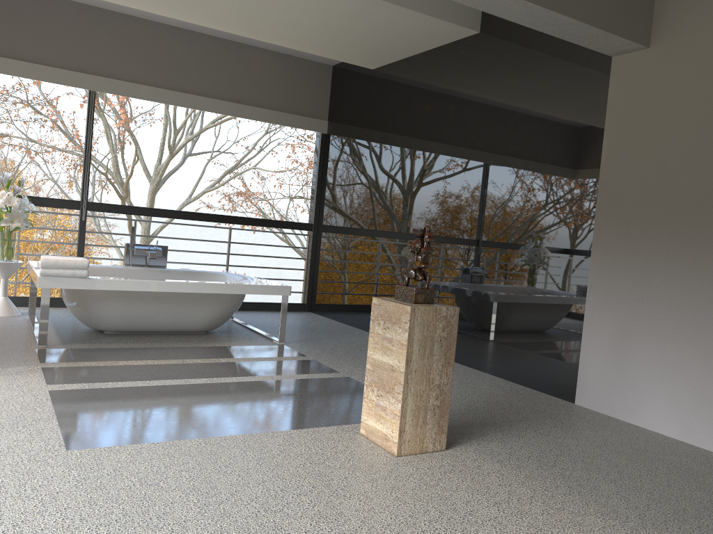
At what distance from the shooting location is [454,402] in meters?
3.88

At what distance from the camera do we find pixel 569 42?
4.36 metres

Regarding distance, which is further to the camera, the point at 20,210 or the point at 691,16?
the point at 20,210

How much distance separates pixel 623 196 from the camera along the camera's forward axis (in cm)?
392

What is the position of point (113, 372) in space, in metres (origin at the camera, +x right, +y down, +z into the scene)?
(-1.52, 0.70, 3.87)

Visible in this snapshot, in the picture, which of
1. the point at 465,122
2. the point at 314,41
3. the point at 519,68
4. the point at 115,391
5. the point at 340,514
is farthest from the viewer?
the point at 314,41

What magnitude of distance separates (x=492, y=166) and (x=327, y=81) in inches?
125

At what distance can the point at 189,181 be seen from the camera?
8395 mm

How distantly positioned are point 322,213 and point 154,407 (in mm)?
4457

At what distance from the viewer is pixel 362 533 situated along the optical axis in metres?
2.07

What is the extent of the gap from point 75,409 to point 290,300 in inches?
249

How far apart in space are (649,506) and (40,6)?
6.33 meters

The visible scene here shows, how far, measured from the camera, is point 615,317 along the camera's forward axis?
3917 millimetres

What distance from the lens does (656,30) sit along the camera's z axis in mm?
3782

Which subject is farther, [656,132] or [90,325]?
[90,325]

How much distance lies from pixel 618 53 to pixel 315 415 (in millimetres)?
2962

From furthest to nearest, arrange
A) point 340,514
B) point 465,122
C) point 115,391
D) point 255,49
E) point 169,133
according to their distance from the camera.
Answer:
1. point 169,133
2. point 255,49
3. point 465,122
4. point 115,391
5. point 340,514

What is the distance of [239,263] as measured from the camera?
881 centimetres

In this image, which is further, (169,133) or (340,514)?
(169,133)

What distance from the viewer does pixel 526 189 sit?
4.63 meters

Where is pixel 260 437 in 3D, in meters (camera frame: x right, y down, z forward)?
(-0.45, 0.84, 2.92)

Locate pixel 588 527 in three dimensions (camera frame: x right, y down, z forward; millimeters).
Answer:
(854, 985, 2278)

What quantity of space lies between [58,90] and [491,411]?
676 cm
